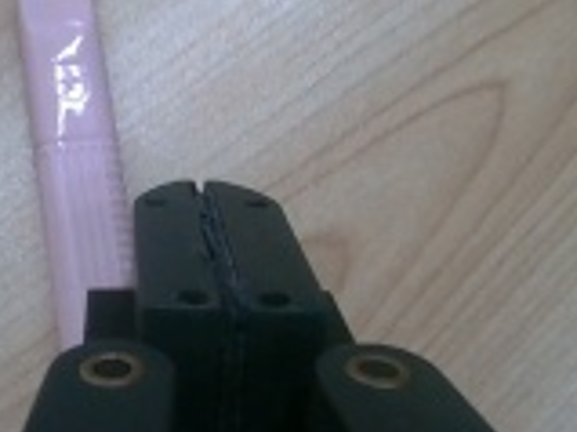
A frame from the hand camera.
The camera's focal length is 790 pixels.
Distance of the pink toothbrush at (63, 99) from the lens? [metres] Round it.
0.12 m
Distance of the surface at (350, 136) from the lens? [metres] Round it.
0.13 m
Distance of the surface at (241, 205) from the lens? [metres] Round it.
0.10 m
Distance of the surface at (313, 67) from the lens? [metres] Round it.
0.14 m
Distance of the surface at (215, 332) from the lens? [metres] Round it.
0.08 m
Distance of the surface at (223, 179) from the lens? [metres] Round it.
0.13 m
